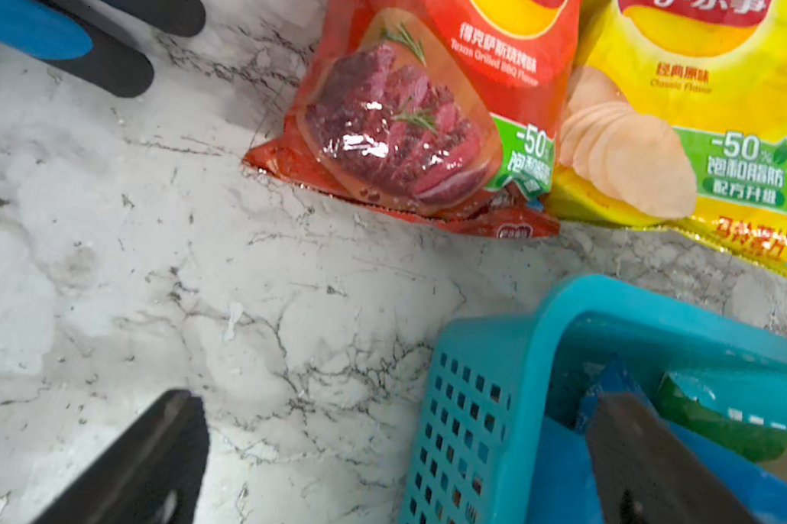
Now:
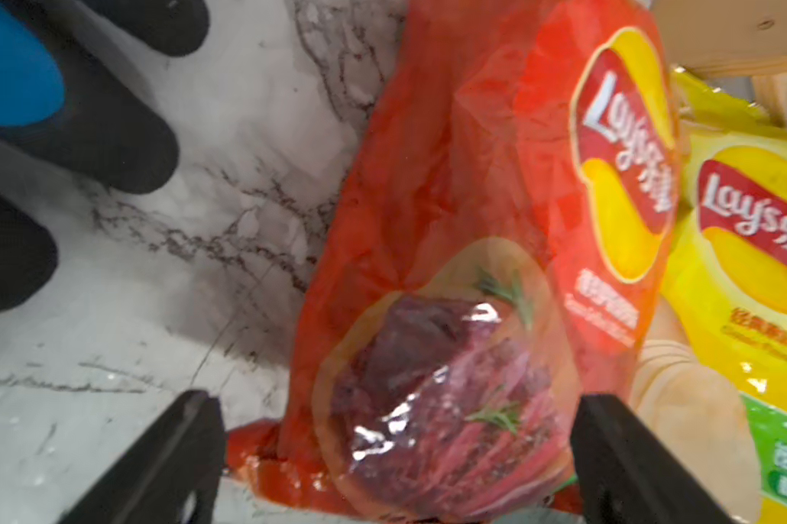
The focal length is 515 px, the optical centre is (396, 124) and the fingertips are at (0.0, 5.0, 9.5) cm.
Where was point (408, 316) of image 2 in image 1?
[344, 64]
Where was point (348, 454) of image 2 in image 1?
[317, 137]
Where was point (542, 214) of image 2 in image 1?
out of view
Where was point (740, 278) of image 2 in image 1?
[660, 40]
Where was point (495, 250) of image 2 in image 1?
[388, 15]
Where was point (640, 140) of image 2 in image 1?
out of view
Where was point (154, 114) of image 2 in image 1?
out of view
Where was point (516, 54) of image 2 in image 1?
out of view
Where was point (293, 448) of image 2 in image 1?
[288, 144]
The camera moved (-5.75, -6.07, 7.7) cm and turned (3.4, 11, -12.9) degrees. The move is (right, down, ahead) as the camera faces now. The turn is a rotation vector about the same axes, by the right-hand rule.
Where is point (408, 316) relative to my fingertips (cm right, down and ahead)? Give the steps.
In image 1: (344, 64)
Lens distortion: small
Without the rotation = (344, 64) rotated by (-3.4, -11, 12.9) degrees = (254, 71)
Shift in y = 71 - 316 = -245 px
Pixels from centre = 71 - 124 = -53 px
Depth = (focal length * move down - pixels from centre * move ahead) / shift = (515 * (-6.07) - (-53) * 7.7) / (-245) = (-3126.05 - (-408.1)) / (-245) = -2717.95 / (-245) = 11.1 cm
Right of the camera: about 0.3 cm
Down from the camera: about 3.9 cm
From the fingertips = (right, down, depth) - fingertips = (0.3, 3.9, 11.1) - (0.0, 5.0, 9.5) = (0.3, -1.1, 1.6) cm
Between the fingers? no
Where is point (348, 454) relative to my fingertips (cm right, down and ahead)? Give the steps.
In image 1: (317, 137)
Lens distortion: small
Without the rotation = (317, 137) rotated by (-3.4, -11, 12.9) degrees = (207, 138)
Shift in y = 138 - 454 = -316 px
Pixels from centre = 138 - 124 = 14 px
Depth = (focal length * move down - pixels from centre * move ahead) / shift = (515 * (-6.07) - 14 * 7.7) / (-316) = (-3126.05 - 107.8) / (-316) = -3233.85 / (-316) = 10.2 cm
Right of the camera: about -1.0 cm
Down from the camera: about 6.1 cm
From the fingertips = (right, down, depth) - fingertips = (-1.0, 6.1, 10.2) - (0.0, 5.0, 9.5) = (-1.0, 1.1, 0.7) cm
Between the fingers? maybe
